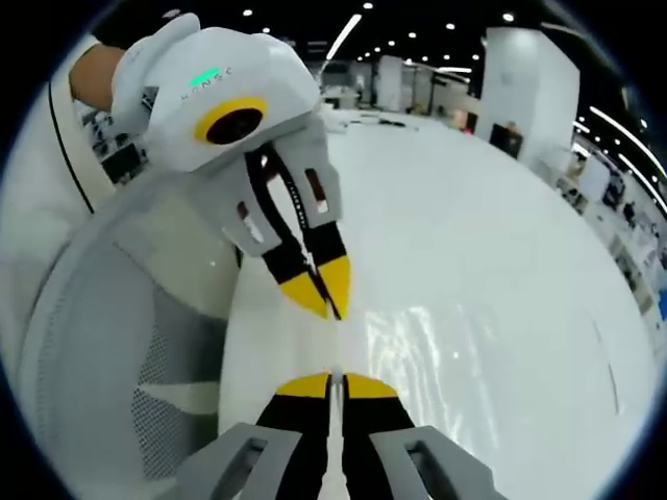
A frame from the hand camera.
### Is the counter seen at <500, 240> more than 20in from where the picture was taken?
no

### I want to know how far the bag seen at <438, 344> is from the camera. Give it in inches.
about 7.5in

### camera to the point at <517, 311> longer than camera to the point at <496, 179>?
no

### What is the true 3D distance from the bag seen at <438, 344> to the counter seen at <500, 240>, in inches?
about 9.9in

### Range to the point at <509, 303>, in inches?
about 8.5in

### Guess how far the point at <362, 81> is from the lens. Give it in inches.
about 109.4in

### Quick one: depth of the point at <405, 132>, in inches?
about 31.0in

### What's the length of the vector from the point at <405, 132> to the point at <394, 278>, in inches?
about 32.7in

